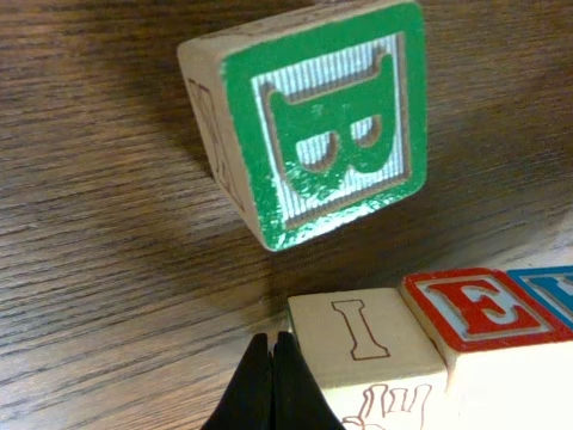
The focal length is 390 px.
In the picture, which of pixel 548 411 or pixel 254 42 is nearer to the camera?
pixel 254 42

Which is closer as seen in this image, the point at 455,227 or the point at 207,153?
the point at 207,153

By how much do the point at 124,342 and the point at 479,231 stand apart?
0.108 metres

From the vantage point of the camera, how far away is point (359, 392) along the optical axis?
0.275 ft

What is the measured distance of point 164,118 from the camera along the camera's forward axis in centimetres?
7.4

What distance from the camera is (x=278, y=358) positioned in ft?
0.259

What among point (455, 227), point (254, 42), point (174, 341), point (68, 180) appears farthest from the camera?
point (455, 227)

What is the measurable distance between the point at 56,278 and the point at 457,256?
4.45 inches

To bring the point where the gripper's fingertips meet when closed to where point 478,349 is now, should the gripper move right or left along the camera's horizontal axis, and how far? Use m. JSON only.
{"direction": "right", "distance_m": 0.045}

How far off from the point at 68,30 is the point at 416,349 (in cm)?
9.5

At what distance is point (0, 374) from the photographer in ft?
0.270

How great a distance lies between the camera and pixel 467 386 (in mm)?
89

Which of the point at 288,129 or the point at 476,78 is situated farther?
the point at 476,78

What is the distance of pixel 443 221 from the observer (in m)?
0.117

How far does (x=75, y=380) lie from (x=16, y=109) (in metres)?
0.063

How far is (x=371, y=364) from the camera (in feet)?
0.286

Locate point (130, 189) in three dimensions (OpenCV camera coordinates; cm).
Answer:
(-3.1, -0.5, 7.7)

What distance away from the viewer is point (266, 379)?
2.83 inches

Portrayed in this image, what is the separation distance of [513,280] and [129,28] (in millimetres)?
115

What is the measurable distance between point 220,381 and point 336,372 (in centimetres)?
4.0

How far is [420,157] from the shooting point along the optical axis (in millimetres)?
62

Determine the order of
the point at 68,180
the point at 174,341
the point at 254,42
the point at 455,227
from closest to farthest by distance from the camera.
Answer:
the point at 254,42 → the point at 68,180 → the point at 174,341 → the point at 455,227

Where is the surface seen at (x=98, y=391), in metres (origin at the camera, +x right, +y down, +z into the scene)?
(-0.046, 0.043, 0.094)

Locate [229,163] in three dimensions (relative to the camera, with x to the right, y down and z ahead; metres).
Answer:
(-0.009, -0.008, 0.059)

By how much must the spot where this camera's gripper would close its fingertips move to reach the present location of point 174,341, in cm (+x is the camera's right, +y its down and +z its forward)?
(-2.5, -0.2, 0.1)

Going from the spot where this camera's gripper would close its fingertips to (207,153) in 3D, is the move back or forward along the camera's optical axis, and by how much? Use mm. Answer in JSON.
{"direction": "back", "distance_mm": 17}

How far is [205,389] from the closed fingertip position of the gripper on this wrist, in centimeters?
2.8
